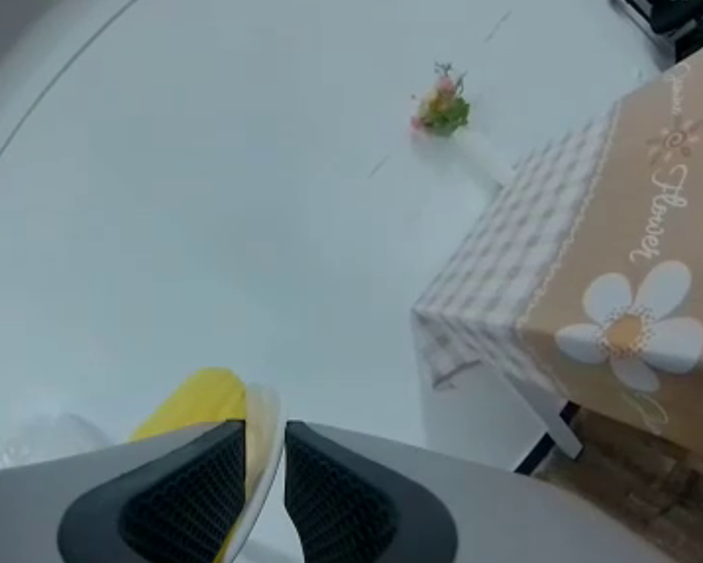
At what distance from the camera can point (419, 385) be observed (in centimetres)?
83.1

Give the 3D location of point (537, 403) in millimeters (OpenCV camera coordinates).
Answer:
(535, 336, 781)

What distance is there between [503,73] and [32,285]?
5.463ft

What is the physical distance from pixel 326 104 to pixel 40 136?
0.99 m

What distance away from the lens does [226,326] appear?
723 mm

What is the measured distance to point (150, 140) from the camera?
670 mm

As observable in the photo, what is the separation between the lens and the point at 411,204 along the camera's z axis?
81.9 cm

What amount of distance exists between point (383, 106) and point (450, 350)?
689 millimetres

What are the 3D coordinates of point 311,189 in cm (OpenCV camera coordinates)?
(-10.2, -24.8, 76.4)

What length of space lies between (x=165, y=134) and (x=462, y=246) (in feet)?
2.96

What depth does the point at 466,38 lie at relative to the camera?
799mm

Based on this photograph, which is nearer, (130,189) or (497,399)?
(130,189)

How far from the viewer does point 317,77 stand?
75.1 centimetres

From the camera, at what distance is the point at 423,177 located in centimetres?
82.1

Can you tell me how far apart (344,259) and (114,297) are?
0.66m

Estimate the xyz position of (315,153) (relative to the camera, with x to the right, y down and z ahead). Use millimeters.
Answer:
(-89, -350, 764)

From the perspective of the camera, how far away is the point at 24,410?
1.864 ft

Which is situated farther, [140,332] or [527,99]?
[527,99]

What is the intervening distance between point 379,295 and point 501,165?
1.640 ft

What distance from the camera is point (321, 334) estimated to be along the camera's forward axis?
77.3 centimetres
